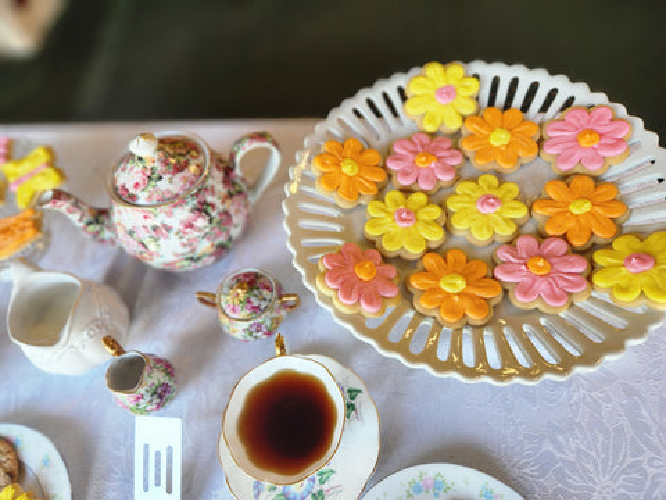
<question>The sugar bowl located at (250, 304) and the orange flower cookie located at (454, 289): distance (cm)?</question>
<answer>16.9 centimetres</answer>
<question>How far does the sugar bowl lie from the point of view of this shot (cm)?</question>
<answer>69.7 centimetres</answer>
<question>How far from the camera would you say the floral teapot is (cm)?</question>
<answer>69.6 centimetres</answer>
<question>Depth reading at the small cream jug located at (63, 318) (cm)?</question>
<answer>72.4 centimetres</answer>
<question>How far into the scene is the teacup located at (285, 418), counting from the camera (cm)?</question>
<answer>66.6 centimetres</answer>
